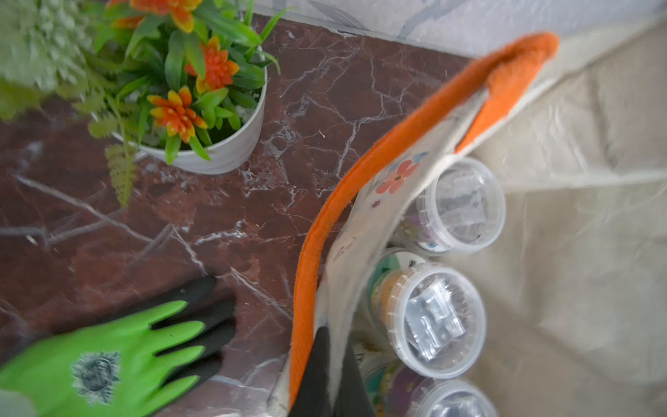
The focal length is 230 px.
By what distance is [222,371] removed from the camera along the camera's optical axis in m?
0.255

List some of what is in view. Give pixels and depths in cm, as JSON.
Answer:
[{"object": "white flower pot", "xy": [230, 151], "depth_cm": 19.7}]

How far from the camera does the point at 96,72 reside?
0.482ft

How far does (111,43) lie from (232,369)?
287mm

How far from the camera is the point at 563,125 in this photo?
141 mm

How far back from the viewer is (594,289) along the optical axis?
20.5 cm

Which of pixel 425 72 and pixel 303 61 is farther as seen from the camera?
pixel 425 72

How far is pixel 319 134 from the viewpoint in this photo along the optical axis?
1.053 feet

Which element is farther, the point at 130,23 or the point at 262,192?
the point at 262,192

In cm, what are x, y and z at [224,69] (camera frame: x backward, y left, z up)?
(-15.1, 7.0, 8.4)

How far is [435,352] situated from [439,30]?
1.467 feet

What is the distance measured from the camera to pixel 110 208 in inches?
9.93

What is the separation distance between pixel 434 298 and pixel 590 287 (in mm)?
160

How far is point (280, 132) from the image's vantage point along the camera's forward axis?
308mm

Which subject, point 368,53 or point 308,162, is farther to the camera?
point 368,53

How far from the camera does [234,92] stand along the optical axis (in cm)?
17.9

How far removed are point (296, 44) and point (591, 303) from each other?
425 mm

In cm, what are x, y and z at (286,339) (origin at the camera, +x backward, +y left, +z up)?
(-27.5, 5.6, -14.4)
